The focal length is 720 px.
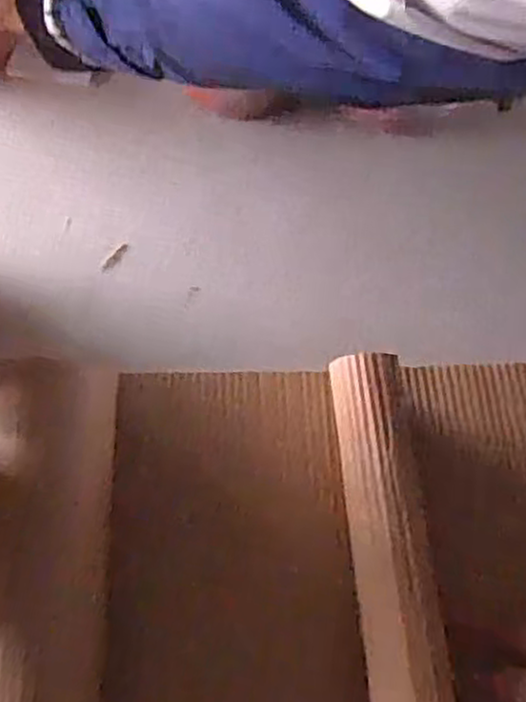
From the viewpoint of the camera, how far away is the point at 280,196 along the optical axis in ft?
2.01

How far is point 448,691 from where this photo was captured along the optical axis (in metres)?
0.50

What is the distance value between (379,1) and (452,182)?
375mm

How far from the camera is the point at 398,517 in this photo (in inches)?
20.72

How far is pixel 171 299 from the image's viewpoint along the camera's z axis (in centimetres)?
61.6

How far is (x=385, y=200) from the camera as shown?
614mm

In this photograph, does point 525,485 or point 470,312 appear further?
point 470,312

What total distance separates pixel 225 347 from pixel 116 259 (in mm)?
121

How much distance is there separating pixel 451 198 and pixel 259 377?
0.22 metres

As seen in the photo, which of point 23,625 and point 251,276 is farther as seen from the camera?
point 251,276

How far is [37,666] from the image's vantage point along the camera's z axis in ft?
1.77

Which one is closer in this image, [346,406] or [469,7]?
[469,7]

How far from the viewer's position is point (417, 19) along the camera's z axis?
0.815 feet

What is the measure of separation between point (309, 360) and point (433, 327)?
106 millimetres

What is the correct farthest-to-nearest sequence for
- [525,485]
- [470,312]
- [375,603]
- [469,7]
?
[470,312] → [525,485] → [375,603] → [469,7]

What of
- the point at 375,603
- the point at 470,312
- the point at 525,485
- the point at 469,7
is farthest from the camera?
the point at 470,312

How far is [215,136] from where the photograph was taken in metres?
0.60

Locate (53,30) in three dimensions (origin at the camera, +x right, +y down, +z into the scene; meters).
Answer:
(-0.130, -0.199, 0.407)

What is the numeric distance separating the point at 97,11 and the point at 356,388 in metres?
0.31

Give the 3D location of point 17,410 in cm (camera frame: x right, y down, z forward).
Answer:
(-16.2, 3.6, 47.3)

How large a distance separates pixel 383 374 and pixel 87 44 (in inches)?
11.75

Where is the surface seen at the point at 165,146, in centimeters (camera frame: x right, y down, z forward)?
(-8.6, -18.0, 60.4)

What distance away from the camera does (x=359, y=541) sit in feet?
1.72
